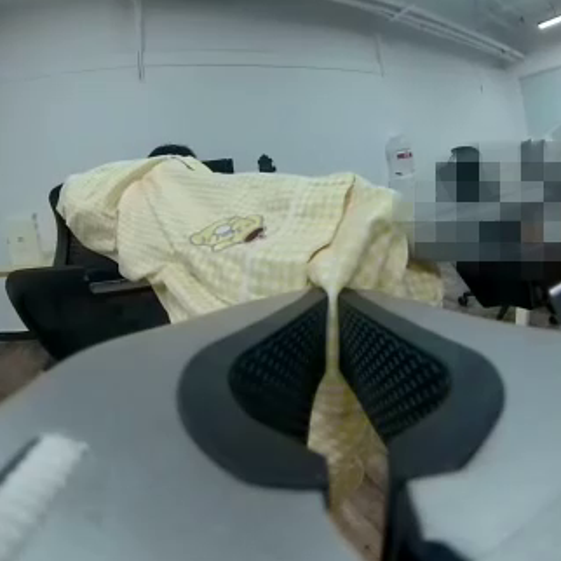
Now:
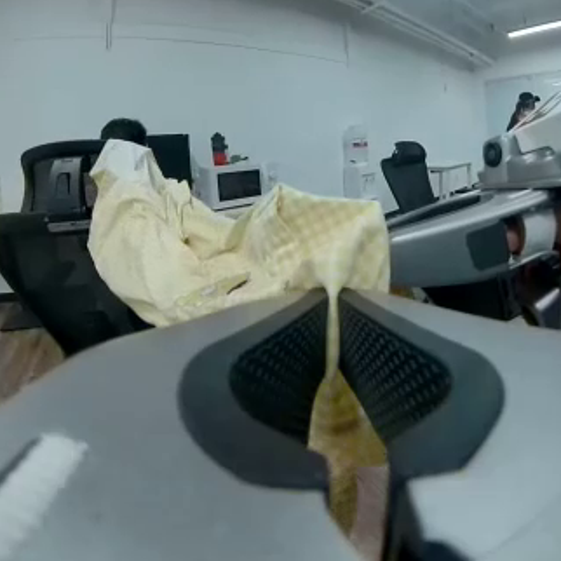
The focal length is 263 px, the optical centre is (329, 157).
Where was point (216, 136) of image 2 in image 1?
[263, 158]
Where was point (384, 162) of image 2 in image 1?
[441, 171]
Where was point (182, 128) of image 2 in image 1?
[225, 152]
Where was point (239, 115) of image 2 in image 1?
[278, 133]
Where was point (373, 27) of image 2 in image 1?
[403, 33]
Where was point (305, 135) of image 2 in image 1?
[348, 149]
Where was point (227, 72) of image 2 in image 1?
[263, 92]
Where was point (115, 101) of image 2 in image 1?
[153, 129]
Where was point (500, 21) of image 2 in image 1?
[529, 13]
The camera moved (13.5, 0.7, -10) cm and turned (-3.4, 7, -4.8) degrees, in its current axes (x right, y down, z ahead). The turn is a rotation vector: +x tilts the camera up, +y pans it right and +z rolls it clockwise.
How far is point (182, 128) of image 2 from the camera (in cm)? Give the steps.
Match in image 1: (225, 152)
Lens distortion: too large to triangulate
Depth by eye ~ 216.3 cm
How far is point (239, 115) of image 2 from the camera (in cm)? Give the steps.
Match in image 1: (278, 133)
Lens distortion: small
Without the rotation = (278, 133) rotated by (3.4, -7, 4.8) degrees = (246, 110)
Shift in x = 246 - 239 = 7 px, too small to triangulate
Depth by eye ~ 249.0 cm
